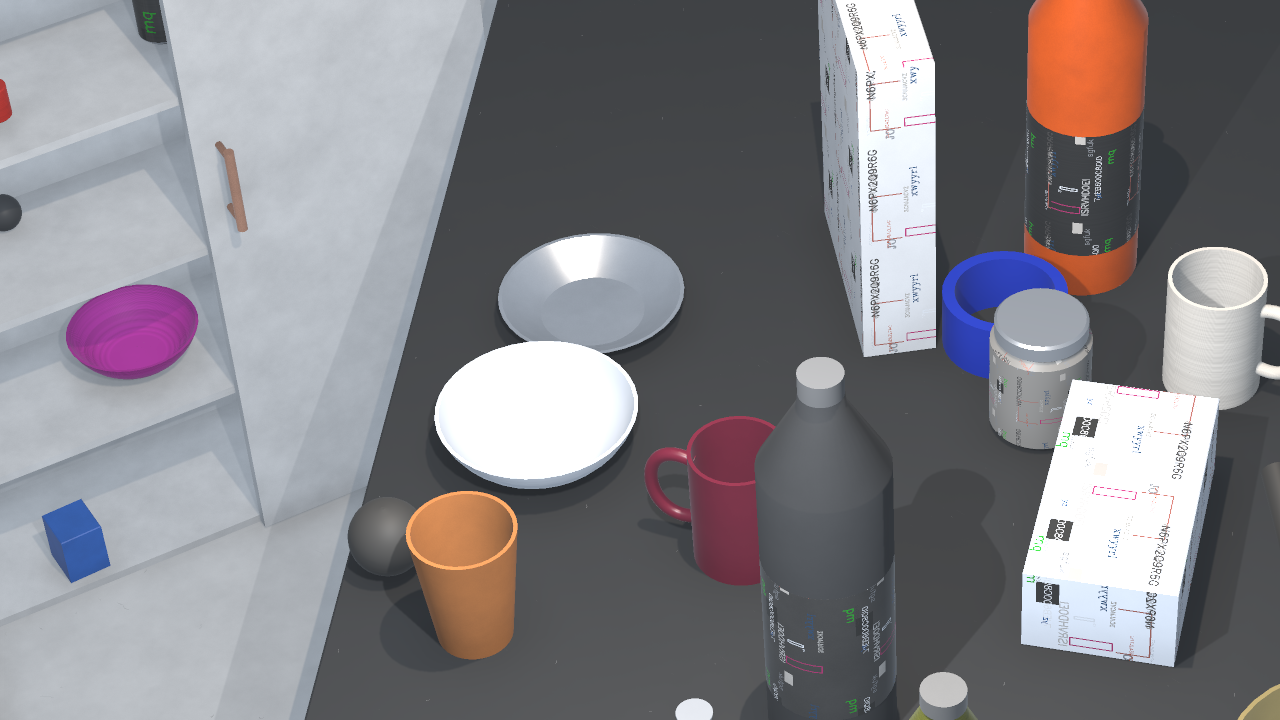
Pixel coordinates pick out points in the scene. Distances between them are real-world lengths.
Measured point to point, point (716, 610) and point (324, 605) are 4.5 feet apart.
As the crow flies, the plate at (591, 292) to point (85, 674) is 4.0 feet.
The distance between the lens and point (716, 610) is 7.6 feet.
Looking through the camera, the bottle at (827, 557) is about 6.8 feet away.
